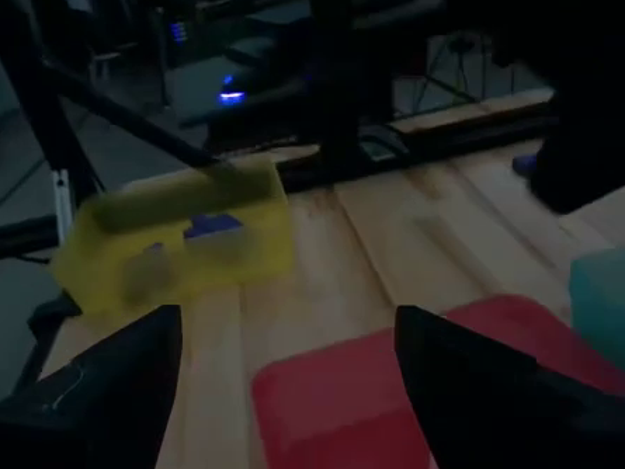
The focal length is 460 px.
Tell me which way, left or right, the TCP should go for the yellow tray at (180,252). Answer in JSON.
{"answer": "left"}
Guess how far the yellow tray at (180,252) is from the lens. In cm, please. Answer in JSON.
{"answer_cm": 45.3}
